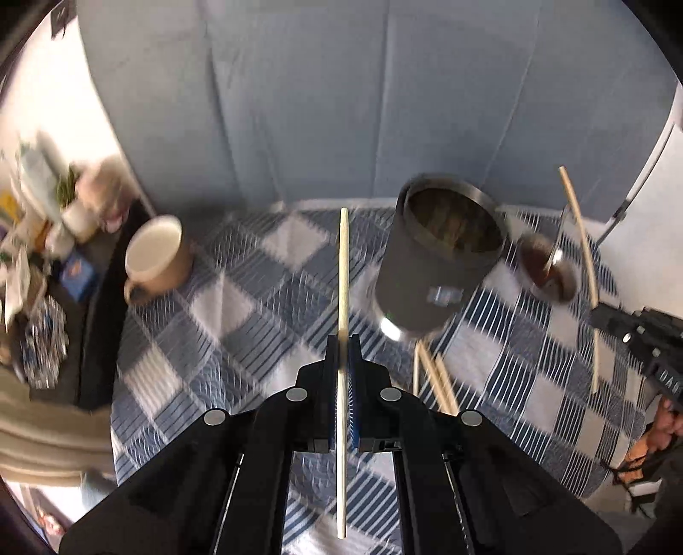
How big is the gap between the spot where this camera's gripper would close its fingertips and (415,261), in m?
0.115

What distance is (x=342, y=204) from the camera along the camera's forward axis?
0.429m

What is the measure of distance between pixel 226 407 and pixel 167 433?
96mm

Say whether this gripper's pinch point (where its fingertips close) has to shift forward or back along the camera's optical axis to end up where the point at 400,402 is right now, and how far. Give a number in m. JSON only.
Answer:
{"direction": "back", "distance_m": 0.056}

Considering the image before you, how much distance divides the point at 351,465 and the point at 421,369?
14.0cm

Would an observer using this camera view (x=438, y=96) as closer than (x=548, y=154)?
Yes

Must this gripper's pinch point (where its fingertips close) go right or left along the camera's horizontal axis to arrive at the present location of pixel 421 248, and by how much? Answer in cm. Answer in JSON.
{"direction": "right", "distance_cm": 6.4}

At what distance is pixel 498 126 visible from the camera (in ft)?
0.966

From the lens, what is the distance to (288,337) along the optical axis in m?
0.311

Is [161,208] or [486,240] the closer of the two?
[486,240]

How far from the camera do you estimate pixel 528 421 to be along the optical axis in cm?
24.6

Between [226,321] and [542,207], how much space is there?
26.02 inches

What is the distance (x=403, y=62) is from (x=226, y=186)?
30.9cm

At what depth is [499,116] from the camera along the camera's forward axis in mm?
280

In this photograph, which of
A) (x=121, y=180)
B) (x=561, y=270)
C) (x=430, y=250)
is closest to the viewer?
(x=430, y=250)

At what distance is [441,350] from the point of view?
30.6 centimetres

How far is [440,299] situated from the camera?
0.233 meters

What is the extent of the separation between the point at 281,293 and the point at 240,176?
0.188m

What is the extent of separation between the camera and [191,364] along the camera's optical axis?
0.927 ft

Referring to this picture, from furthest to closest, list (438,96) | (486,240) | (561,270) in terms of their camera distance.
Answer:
1. (561,270)
2. (438,96)
3. (486,240)

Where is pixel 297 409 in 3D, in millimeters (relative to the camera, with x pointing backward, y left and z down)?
(-74, 13, 40)

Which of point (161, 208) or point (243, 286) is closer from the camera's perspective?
point (243, 286)

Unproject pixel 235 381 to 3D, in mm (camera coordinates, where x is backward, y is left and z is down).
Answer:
(-277, 120, 120)

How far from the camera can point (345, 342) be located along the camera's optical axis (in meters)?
0.118

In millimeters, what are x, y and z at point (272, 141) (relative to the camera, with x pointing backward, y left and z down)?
(-315, 89, -185)

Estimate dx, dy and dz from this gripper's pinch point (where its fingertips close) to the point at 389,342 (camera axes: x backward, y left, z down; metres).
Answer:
(-0.181, -0.063, 0.043)

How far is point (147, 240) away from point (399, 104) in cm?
39.5
